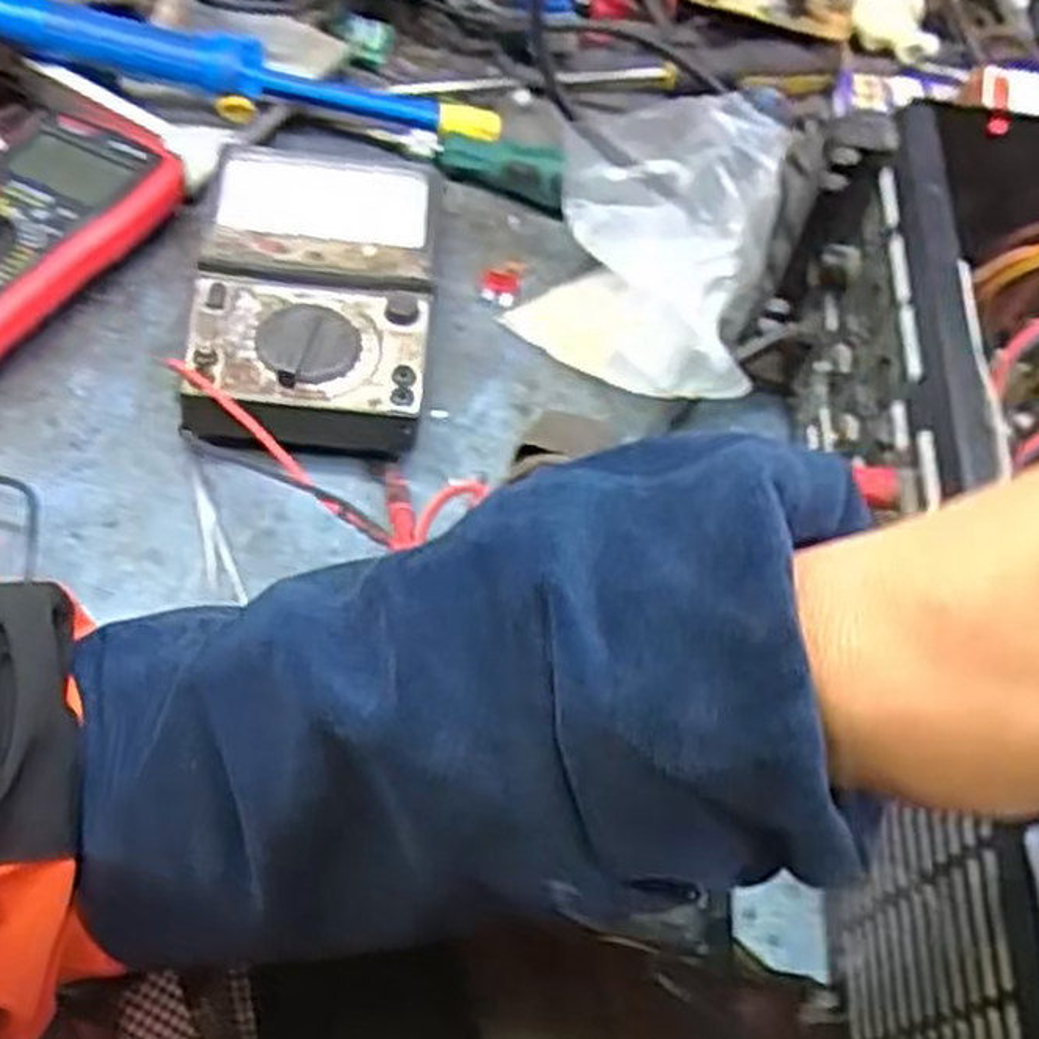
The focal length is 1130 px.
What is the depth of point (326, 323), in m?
0.520
